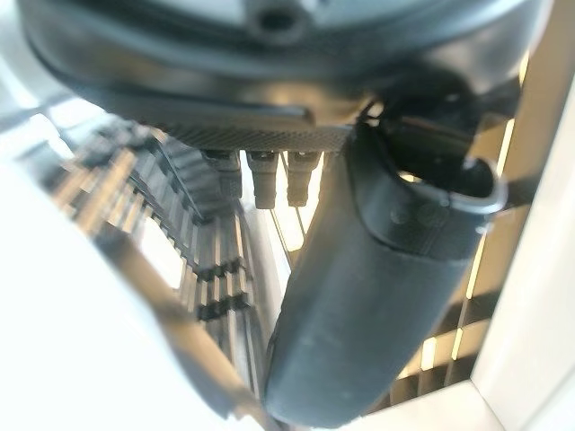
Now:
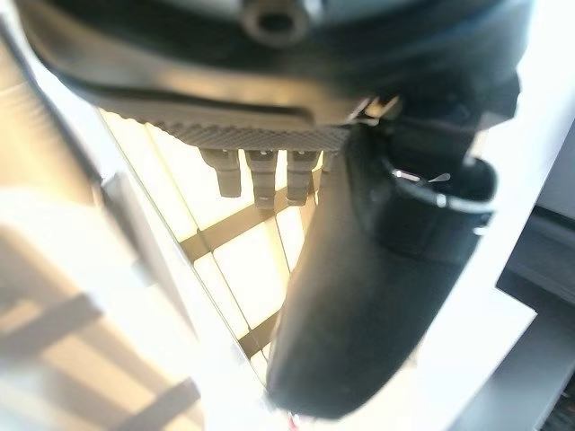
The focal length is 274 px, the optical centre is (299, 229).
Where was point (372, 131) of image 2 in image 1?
on the gripper
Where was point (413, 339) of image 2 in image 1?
on the gripper
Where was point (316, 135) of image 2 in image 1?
on the gripper
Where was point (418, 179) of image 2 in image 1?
on the gripper
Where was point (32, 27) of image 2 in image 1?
on the gripper
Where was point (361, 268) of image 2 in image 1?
on the gripper
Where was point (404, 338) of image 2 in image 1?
on the gripper
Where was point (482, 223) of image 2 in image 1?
on the gripper
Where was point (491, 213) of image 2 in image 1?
on the gripper
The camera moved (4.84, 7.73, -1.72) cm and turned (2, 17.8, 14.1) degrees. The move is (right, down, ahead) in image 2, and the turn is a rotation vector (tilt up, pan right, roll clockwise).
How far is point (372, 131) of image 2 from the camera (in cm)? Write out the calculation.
Same point in image 1: it moves with the camera, so can't triangulate
Estimated depth ~ 5.3 cm
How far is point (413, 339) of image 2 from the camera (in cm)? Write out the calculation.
Same point in image 1: it moves with the camera, so can't triangulate
Estimated depth ~ 6.6 cm
